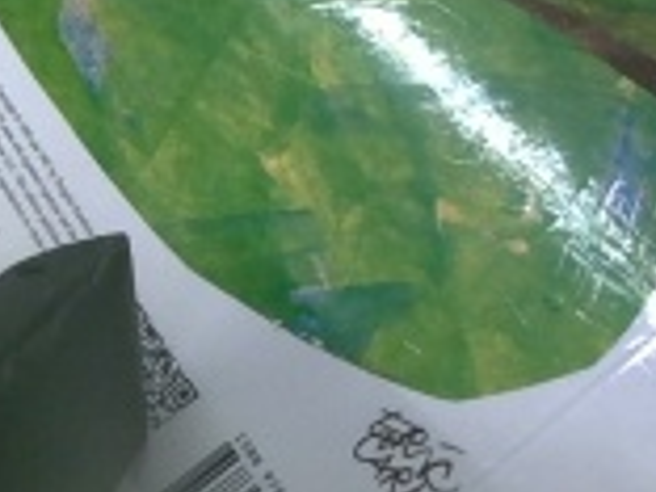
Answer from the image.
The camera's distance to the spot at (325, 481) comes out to 89 mm.
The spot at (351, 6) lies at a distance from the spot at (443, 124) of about 20 mm.
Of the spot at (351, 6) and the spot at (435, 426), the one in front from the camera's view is the spot at (435, 426).
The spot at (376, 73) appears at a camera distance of 104 mm.
